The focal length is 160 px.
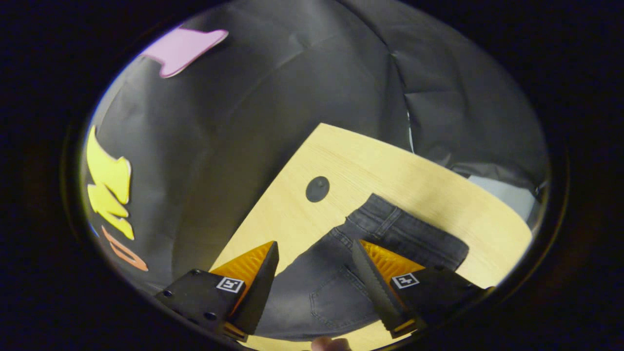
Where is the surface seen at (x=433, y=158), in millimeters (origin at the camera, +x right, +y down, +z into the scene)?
(630, -128, 629)

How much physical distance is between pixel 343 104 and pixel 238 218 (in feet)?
1.509

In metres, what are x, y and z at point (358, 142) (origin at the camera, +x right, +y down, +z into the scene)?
(0.086, -0.080, 0.281)

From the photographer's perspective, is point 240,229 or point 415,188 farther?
point 240,229

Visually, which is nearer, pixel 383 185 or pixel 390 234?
pixel 390 234

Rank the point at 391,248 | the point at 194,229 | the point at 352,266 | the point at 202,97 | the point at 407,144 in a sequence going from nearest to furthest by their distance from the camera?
the point at 391,248
the point at 352,266
the point at 202,97
the point at 194,229
the point at 407,144

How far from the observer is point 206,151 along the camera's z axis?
0.257 metres

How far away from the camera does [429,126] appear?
0.504m

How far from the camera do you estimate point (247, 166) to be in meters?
0.336

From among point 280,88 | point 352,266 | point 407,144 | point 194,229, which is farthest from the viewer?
point 407,144

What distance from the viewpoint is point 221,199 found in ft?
1.094

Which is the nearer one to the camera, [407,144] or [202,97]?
[202,97]

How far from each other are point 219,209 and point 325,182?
0.280 m

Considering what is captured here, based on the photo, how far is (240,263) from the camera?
0.096 metres

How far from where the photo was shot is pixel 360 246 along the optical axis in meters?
0.127

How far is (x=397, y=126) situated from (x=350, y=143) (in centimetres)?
37.5

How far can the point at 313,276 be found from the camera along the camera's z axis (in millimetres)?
198

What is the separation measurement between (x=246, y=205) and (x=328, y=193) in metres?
0.246

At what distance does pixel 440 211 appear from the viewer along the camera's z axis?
13.9 centimetres

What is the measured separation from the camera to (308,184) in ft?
1.007

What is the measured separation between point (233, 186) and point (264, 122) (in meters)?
0.183

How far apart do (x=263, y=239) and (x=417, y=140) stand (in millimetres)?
785

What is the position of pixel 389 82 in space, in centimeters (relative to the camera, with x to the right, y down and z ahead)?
(24.7, -35.7, 36.2)
